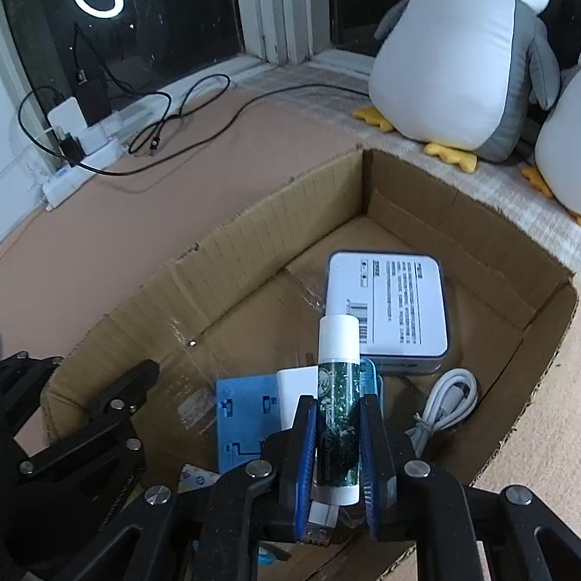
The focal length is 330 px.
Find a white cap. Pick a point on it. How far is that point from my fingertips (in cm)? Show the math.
Where the fingertips would meet: pixel (340, 410), depth ≈ 12.9 cm
White cap: pixel (336, 331), depth ≈ 12.5 cm
Ahead = object depth − fingertip depth = 12.5 − 12.9 = -0.4 cm
Right of the fingertips ≈ -0.1 cm
Down from the fingertips ≈ -3.2 cm
Total distance = √(ahead² + right² + down²) = √((-0.4)² + (-0.1)² + (-3.2)²) = 3.2 cm
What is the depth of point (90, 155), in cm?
30.1
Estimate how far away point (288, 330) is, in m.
0.21
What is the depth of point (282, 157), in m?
0.30
